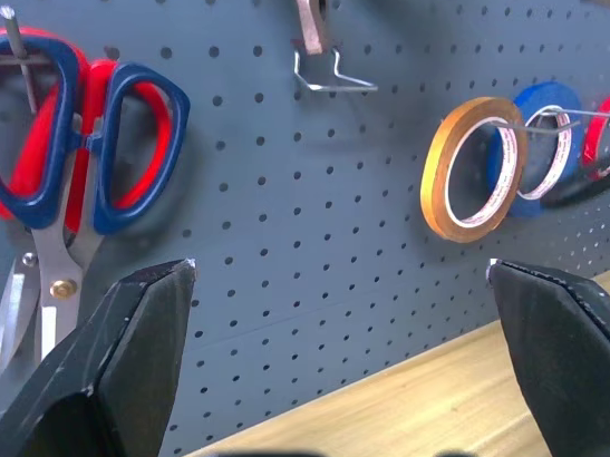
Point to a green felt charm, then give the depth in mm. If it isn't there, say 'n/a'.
n/a
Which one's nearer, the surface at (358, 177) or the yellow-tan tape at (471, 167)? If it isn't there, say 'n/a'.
The surface at (358, 177).
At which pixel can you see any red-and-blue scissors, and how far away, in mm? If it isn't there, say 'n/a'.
(63, 157), 181 mm
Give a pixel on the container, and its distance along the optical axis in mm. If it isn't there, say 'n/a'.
n/a
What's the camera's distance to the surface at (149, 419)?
75 mm.
